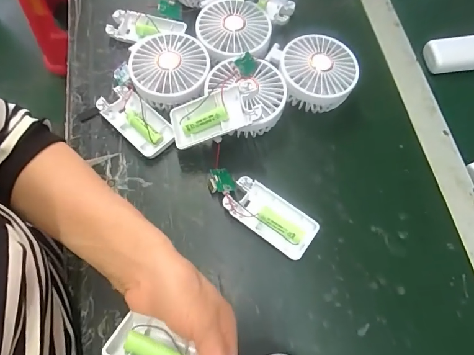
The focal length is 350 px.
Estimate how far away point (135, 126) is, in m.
0.373
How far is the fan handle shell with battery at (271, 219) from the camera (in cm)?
35.0
